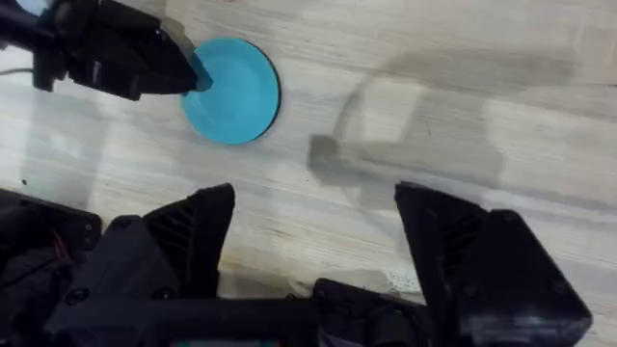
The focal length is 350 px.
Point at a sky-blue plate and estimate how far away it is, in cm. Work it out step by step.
Location: (229, 111)
Edges: (220, 143), (244, 40)
Span in pixels = √((244 − 220)² + (143 − 40)²) = 106 px
Actual span ≈ 11.5 cm
Depth = focal length × actual span / span in pixels = 350 × 11.5 / 106 = 38.0 cm
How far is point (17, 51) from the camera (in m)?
0.43
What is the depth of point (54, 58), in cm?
27.4
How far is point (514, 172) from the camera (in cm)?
35.8
